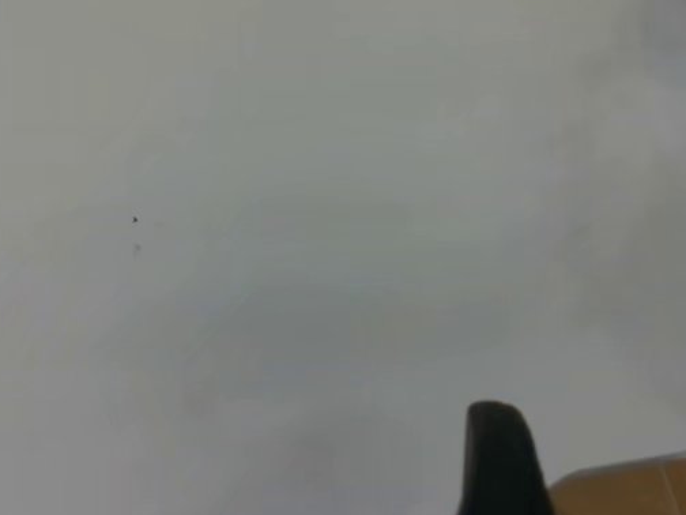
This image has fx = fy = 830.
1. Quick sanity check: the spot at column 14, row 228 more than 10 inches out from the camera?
yes
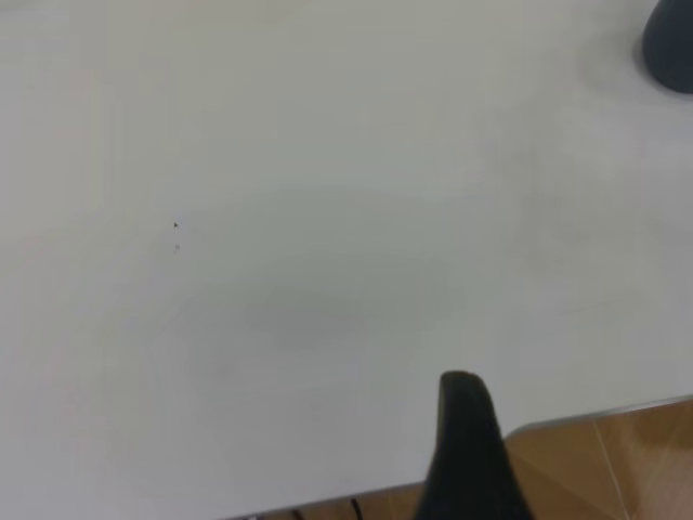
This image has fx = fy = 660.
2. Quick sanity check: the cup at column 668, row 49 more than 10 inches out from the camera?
yes
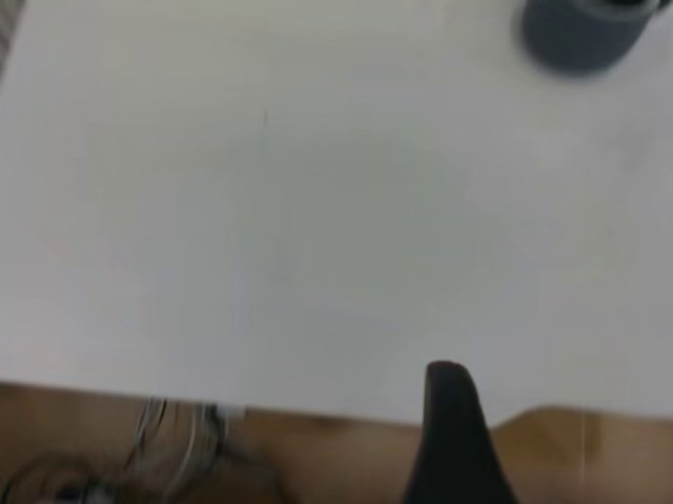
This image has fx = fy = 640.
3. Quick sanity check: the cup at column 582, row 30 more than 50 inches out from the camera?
no
